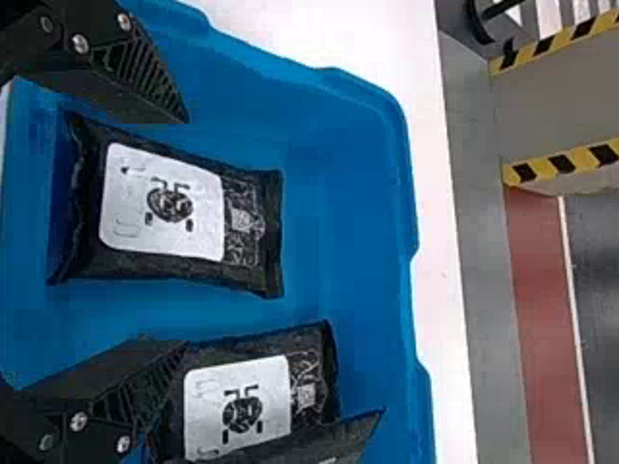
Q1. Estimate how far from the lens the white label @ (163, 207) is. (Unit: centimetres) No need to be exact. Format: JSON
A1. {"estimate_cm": 23}

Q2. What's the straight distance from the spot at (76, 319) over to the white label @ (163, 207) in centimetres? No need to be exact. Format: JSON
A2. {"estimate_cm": 7}

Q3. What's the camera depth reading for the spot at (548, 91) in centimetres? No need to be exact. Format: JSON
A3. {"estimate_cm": 207}

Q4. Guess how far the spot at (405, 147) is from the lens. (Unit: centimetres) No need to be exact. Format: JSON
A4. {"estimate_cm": 31}

